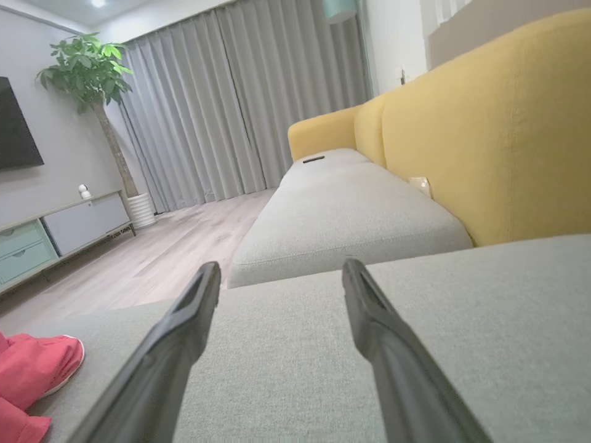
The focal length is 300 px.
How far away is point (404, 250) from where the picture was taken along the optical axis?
2.151ft

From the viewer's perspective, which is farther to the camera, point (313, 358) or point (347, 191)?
point (347, 191)

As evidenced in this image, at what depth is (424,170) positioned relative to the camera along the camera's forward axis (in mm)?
978

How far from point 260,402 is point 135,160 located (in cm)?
422.2

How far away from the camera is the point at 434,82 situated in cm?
85.3

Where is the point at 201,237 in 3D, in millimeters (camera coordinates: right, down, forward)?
(-747, 129, 2358)

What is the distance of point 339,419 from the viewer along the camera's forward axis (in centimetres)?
21.8

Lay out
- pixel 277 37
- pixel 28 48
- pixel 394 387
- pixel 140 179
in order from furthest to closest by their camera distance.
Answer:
pixel 140 179
pixel 277 37
pixel 28 48
pixel 394 387

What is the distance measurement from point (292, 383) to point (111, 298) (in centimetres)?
167.8

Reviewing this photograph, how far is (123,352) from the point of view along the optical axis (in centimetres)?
36.2

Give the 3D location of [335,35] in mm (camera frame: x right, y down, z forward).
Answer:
(428, -2000, 3437)

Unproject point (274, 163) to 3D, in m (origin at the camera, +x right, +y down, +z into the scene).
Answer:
(-0.262, -0.712, 3.848)

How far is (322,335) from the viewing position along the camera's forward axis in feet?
1.025

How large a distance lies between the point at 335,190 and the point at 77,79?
3083mm

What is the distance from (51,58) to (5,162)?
1.355 metres

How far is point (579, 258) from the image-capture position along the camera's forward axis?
0.372m

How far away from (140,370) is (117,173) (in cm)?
402.3

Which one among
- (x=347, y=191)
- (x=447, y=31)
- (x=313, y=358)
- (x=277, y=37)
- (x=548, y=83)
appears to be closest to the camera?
(x=313, y=358)

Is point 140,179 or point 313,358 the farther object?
point 140,179

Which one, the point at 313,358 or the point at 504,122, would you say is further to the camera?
the point at 504,122

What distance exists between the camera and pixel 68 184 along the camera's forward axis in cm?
275.9

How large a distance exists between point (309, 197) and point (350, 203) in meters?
0.220

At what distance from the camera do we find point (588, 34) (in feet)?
1.606
